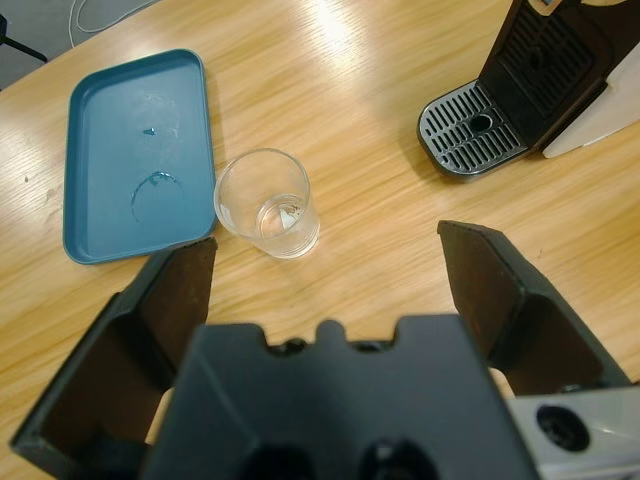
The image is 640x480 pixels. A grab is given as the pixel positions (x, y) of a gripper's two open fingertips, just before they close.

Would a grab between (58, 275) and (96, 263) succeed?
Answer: No

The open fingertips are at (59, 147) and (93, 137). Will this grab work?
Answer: Yes

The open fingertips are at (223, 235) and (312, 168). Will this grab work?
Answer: Yes

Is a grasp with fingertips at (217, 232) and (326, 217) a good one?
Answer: Yes

